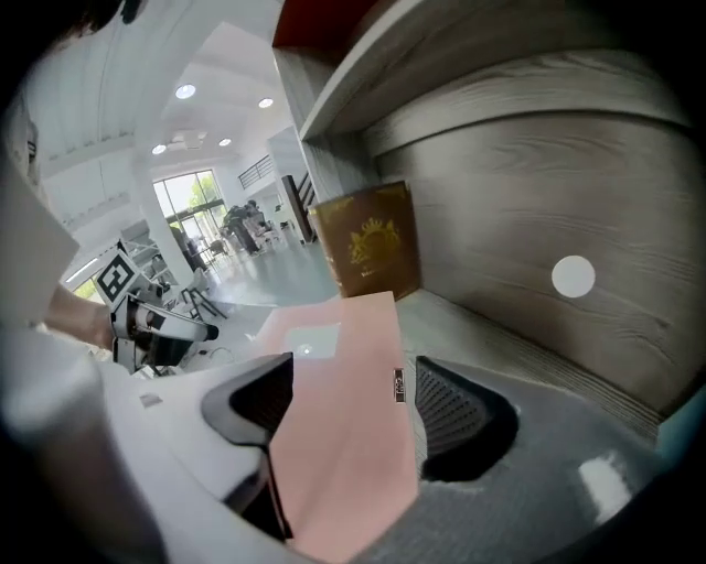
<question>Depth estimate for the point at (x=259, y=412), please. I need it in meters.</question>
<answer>about 0.065 meters</answer>
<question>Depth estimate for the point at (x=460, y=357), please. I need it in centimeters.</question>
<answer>about 19.2 centimeters</answer>
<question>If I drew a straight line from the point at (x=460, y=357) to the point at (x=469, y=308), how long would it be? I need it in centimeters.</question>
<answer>about 9.7 centimeters</answer>
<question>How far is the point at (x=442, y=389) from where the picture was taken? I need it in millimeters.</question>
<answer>about 76 millimeters</answer>
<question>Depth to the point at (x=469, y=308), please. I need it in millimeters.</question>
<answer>about 251 millimeters</answer>
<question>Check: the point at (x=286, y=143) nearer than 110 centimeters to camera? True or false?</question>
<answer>false</answer>
